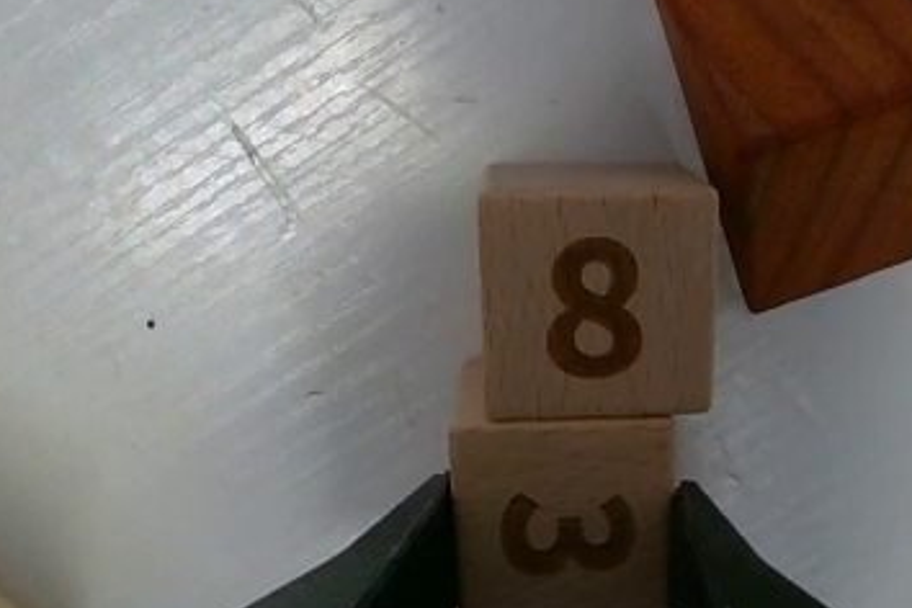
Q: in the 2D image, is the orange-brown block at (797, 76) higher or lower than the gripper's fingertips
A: higher
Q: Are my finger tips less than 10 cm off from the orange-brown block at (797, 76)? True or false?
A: true
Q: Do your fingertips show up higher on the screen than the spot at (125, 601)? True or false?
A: true
